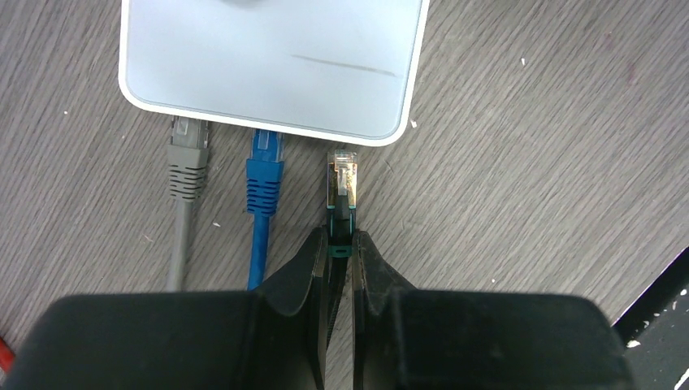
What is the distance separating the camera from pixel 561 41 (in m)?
0.137

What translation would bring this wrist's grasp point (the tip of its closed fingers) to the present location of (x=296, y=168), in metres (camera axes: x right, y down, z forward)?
(-0.017, -0.030, -0.001)

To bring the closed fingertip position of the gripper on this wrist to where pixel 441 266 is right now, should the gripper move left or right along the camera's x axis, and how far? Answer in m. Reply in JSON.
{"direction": "right", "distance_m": 0.046}

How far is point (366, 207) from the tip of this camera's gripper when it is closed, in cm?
1.9

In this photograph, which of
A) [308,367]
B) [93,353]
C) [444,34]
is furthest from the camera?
[444,34]

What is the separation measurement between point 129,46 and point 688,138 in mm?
218

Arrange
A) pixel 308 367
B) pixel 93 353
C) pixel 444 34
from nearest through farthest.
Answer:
1. pixel 93 353
2. pixel 308 367
3. pixel 444 34

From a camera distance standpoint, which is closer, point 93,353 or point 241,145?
point 93,353

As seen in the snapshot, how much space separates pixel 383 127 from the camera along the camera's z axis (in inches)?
4.84

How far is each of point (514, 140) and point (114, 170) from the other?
0.170m

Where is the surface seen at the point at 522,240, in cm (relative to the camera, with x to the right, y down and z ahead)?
(7.7, 1.9, 15.1)

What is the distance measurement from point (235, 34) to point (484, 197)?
115mm

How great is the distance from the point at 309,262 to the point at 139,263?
9.9 cm

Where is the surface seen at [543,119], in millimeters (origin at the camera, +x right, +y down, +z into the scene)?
(82, -31, 143)

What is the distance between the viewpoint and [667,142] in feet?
0.468

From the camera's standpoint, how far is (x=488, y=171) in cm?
14.7

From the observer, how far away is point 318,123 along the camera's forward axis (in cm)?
12.3

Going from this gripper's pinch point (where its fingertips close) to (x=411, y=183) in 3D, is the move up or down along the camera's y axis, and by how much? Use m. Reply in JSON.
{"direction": "up", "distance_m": 0.024}

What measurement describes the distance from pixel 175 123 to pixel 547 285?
0.556 ft

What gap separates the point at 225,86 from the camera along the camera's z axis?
12.2 centimetres

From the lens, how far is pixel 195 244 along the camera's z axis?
15.5cm

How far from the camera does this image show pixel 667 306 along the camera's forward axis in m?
0.155

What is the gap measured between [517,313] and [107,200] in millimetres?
170

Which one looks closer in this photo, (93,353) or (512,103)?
(93,353)

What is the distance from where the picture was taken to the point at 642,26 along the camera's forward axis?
13.6cm

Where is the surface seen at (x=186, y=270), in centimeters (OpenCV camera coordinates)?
(-7.1, 3.3, 15.7)

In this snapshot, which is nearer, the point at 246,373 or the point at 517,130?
the point at 246,373
